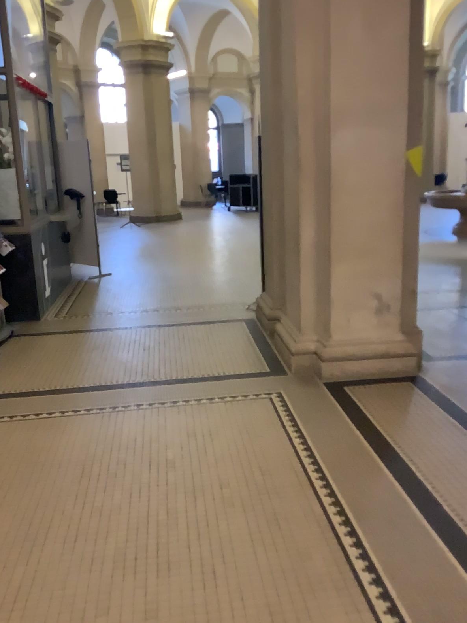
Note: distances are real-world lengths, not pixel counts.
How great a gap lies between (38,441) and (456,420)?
2.44 metres

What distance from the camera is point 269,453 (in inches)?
134

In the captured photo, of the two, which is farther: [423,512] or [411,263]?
[411,263]

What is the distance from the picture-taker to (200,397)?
4246mm

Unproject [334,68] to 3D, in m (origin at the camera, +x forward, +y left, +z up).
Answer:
(4.05, -0.66, 1.59)

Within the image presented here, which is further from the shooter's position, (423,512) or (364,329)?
(364,329)

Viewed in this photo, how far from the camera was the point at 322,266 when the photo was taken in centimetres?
440

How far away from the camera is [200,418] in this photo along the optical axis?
154 inches

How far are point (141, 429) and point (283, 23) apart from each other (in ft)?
9.37

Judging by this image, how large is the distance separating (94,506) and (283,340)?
7.62 feet

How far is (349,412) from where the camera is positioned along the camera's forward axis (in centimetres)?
393

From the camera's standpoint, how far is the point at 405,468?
3183 millimetres

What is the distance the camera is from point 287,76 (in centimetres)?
434

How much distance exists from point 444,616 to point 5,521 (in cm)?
188

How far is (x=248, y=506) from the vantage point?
9.47 ft

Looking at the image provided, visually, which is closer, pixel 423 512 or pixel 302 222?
pixel 423 512

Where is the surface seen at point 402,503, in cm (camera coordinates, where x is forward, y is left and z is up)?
(286, -77, -87)

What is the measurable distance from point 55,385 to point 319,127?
2604mm

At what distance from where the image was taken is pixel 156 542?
8.66 feet

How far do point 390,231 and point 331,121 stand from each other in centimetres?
86

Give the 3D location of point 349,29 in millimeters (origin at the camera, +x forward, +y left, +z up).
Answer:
(4004, -749, 1822)
